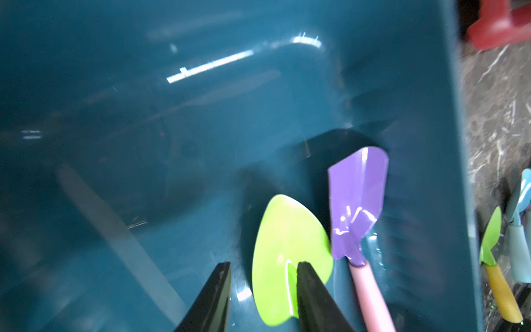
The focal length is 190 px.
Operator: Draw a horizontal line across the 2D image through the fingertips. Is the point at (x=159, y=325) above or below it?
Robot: below
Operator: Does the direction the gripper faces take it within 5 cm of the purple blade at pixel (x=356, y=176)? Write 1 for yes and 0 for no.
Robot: 0
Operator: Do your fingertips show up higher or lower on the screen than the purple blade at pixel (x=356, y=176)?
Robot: lower
